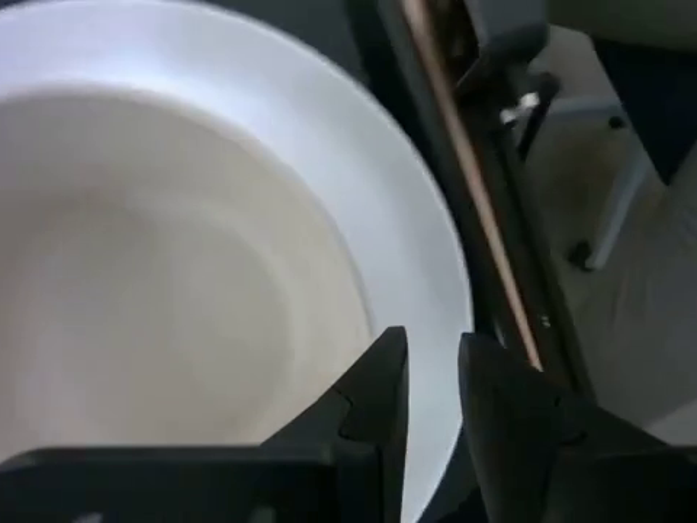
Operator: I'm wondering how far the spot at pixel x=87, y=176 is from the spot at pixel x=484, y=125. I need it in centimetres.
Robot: 17.4 centimetres
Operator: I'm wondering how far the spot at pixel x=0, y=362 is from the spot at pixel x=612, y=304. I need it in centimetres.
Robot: 47.9 centimetres
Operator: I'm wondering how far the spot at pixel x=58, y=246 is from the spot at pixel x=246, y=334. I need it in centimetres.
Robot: 8.9 centimetres
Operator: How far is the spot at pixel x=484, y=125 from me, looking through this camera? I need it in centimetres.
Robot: 20.7 centimetres
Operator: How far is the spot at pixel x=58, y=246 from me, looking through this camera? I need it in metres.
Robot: 0.216 metres
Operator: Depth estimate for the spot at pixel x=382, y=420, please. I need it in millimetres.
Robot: 65 millimetres
